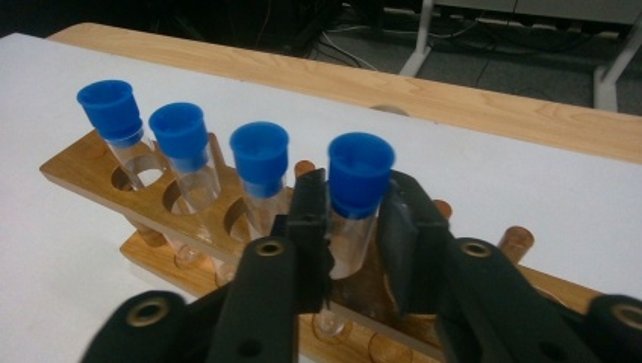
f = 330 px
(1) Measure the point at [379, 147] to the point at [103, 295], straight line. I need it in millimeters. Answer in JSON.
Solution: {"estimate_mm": 198}
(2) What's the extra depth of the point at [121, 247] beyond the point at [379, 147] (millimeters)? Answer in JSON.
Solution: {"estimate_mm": 119}
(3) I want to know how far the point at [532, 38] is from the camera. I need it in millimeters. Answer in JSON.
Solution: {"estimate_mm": 1640}
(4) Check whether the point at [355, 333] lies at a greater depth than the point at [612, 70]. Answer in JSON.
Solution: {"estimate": false}
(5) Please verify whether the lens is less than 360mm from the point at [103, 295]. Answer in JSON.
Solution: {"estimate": true}
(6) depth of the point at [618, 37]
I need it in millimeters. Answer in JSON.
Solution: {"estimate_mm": 1559}
